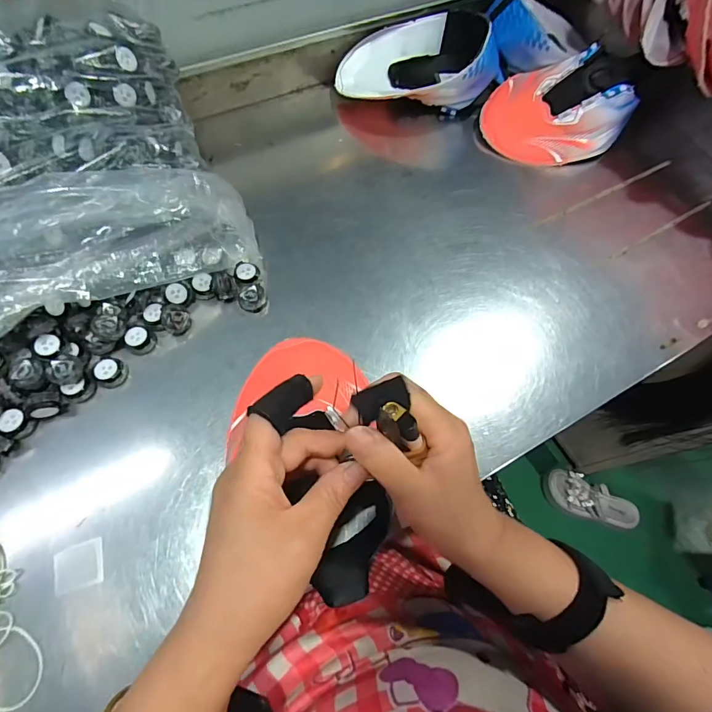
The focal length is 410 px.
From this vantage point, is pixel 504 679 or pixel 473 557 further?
pixel 504 679

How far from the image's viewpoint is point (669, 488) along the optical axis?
3.593 feet

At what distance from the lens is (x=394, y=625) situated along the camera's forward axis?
0.316m

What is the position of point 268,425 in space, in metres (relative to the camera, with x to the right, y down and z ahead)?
(-0.049, 0.039, 0.232)

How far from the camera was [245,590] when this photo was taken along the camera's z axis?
19.7 cm

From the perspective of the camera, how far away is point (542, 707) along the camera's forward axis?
0.275 m

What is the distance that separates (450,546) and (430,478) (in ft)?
0.164

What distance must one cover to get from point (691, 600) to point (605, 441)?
507 mm

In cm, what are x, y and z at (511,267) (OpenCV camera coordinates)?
(17.6, -10.0, 46.8)

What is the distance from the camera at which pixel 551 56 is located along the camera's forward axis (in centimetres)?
53.7

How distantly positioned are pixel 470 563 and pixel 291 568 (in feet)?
0.389

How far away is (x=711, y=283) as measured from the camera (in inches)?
18.50

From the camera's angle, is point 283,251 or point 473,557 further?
point 283,251

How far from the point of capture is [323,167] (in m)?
0.507

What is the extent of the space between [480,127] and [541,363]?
1.072 feet

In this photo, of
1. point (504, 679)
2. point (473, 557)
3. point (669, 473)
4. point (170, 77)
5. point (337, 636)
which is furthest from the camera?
point (669, 473)

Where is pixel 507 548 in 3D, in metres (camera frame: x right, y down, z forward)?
(0.095, 0.121, 0.260)

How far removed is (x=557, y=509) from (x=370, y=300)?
37.38 inches

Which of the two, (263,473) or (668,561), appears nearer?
(263,473)

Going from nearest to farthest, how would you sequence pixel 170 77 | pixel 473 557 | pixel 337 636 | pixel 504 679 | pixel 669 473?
1. pixel 473 557
2. pixel 504 679
3. pixel 337 636
4. pixel 170 77
5. pixel 669 473

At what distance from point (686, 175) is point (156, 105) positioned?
67.2 centimetres

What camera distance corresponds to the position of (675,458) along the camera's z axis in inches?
41.65

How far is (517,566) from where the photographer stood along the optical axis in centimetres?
26.0
